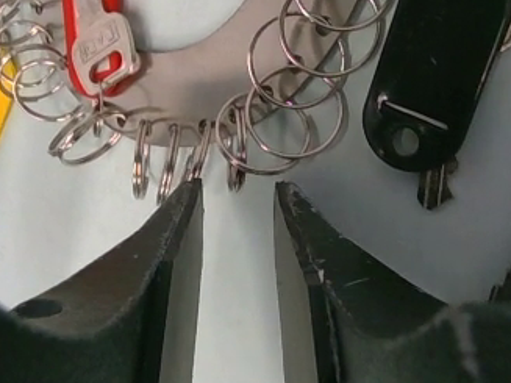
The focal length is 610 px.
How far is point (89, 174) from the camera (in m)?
0.203
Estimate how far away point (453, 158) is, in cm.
12.5
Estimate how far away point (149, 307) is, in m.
0.078
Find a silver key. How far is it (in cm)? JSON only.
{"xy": [102, 32], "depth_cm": 18.4}
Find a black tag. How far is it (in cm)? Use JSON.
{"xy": [457, 8], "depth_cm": 11.9}
